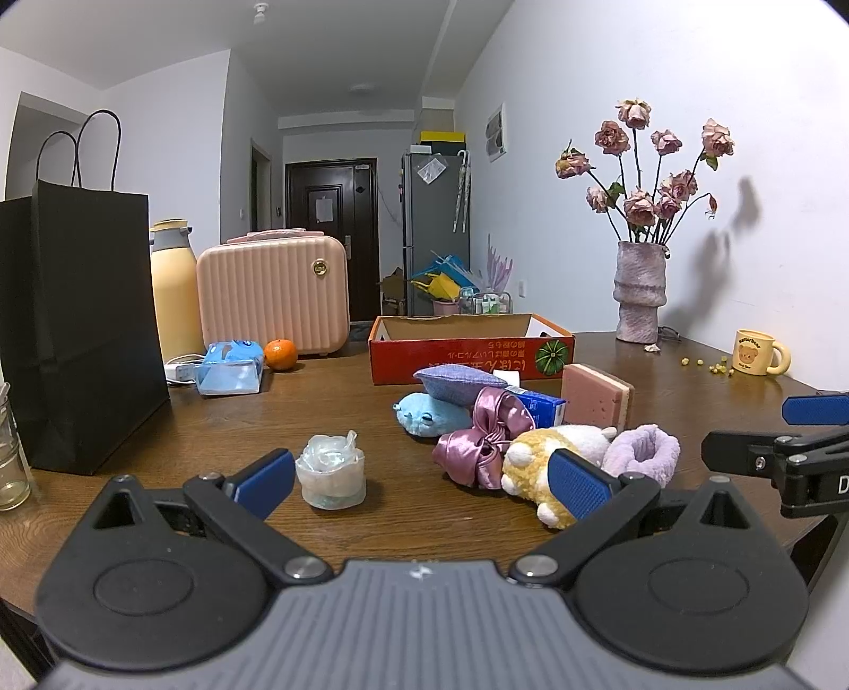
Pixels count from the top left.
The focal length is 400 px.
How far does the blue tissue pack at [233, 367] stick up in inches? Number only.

2.5

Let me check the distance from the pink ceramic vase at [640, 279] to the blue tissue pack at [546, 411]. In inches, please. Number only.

23.6

